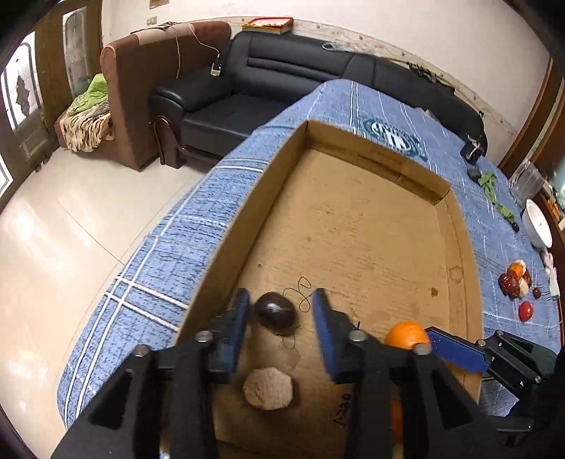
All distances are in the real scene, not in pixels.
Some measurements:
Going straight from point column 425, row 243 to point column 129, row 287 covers 0.266 m.
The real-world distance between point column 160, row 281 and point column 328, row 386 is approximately 0.128 m.
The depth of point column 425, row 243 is 0.190 m.
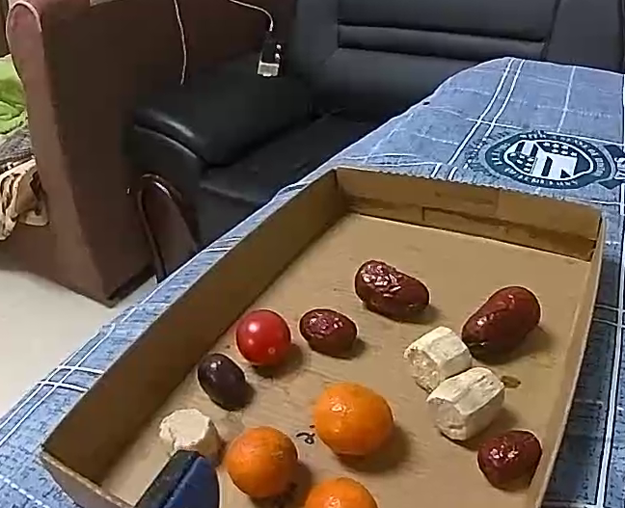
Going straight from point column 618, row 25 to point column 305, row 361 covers 1.304 m.
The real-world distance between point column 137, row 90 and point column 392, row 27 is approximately 0.714 m.
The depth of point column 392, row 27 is 1.556 m.
